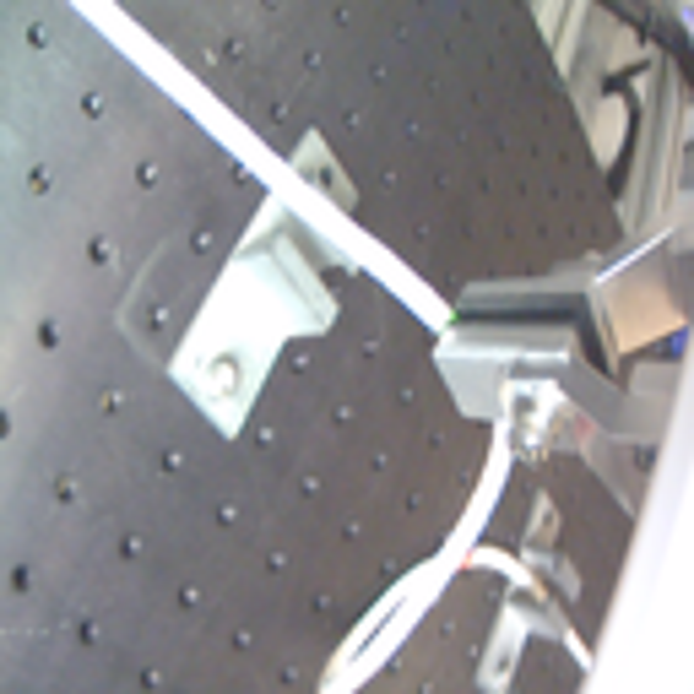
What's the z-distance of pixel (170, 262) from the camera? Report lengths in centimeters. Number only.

18.0

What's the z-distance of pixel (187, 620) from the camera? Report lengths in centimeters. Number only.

17.9

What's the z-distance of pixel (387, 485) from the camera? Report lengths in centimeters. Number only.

23.5

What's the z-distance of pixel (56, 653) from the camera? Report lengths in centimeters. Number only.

15.2

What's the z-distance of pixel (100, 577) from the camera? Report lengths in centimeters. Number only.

16.2

